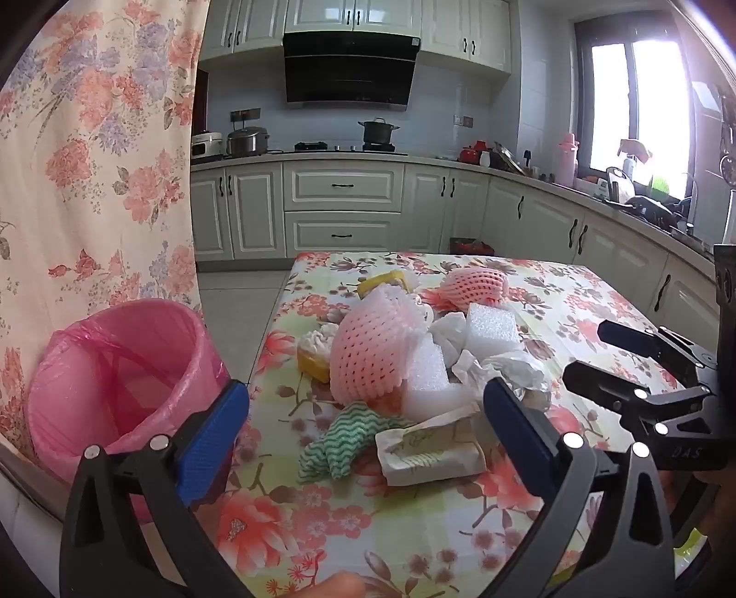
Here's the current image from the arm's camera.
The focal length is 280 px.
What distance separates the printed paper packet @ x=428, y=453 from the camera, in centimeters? about 19.4 centimeters
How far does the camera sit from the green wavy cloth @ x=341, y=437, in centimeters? about 20.3 centimeters
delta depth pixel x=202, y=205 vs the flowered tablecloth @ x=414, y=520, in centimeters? about 139.8 centimeters
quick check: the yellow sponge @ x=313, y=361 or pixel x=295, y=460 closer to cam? pixel x=295, y=460
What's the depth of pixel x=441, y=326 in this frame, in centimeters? about 31.4 centimeters
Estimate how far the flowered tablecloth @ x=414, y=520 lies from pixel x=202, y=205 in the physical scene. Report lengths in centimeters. about 196.2 centimeters
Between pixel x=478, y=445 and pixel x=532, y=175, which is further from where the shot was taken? pixel x=532, y=175
